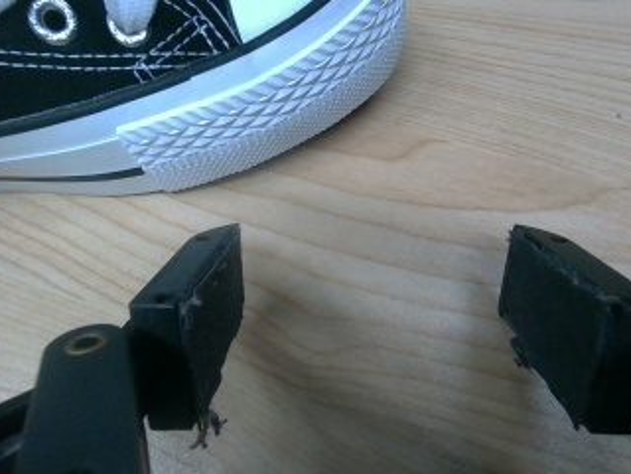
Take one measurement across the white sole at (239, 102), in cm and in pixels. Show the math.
Physical size ≈ 13.3 cm
Edge pixels: (0, 191), (402, 43)
Size in pixels = √((402 - 0)² + (191 - 43)²) = 428 px
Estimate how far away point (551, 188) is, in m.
0.125
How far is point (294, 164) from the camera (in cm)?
13.6
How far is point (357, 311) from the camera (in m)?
0.110
